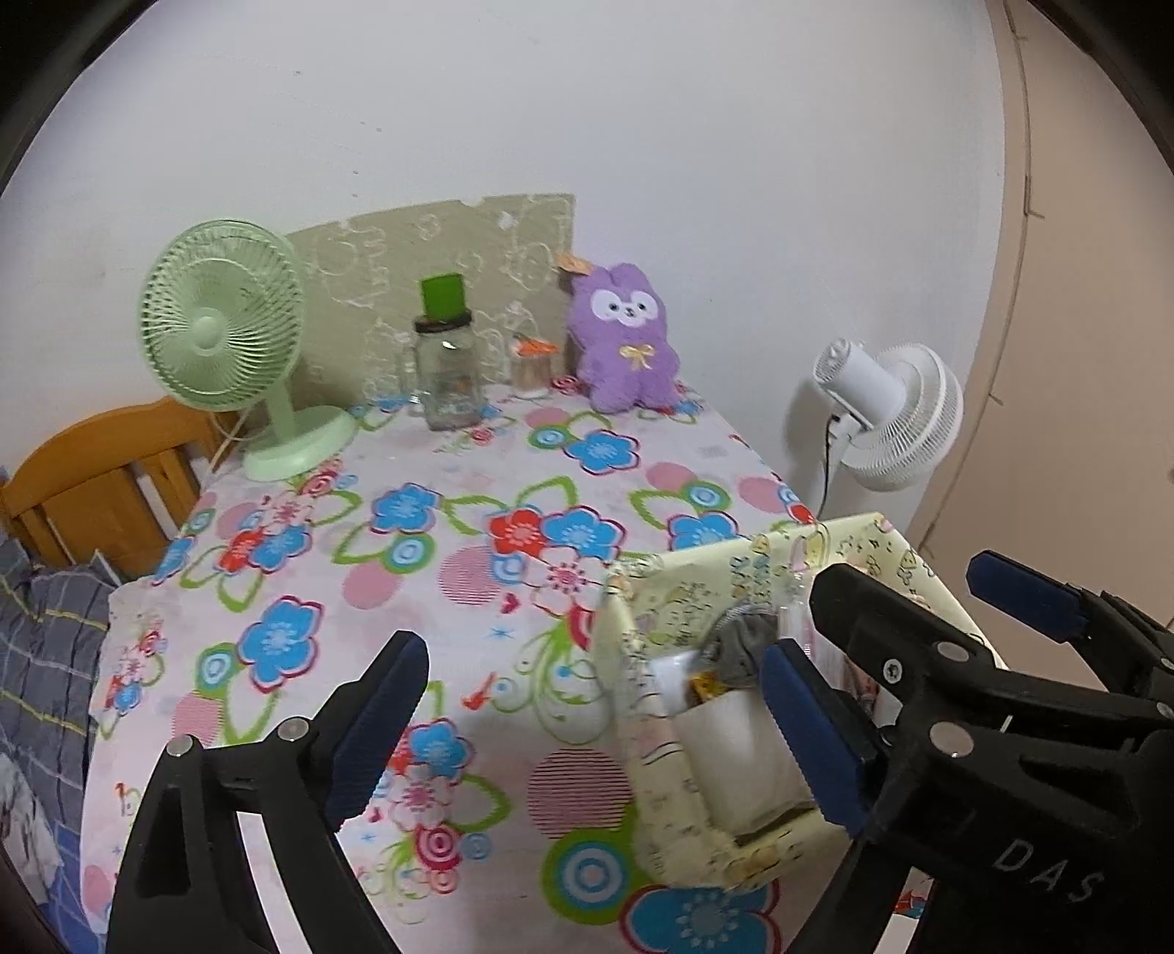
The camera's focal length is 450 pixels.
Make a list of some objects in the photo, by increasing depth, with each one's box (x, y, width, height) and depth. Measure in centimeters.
small glass jar: [414, 313, 70, 118]; 50.2 cm
purple plush toy: [567, 263, 112, 151]; 53.7 cm
small glass jar: [510, 335, 48, 65]; 55.8 cm
white fan: [814, 338, 149, 153]; 61.5 cm

